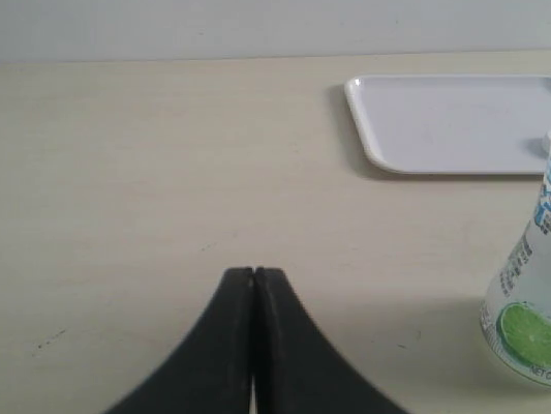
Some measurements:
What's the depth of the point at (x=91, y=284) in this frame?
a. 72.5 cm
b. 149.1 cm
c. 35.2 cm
c. 35.2 cm
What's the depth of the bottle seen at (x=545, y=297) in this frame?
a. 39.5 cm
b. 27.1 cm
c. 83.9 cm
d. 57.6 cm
b. 27.1 cm
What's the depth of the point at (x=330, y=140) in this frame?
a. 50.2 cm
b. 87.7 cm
a. 50.2 cm
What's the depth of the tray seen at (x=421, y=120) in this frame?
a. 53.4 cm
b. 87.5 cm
a. 53.4 cm
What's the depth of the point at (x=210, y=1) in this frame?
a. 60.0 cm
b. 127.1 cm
a. 60.0 cm
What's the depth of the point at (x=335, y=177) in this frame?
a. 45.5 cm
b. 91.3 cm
a. 45.5 cm
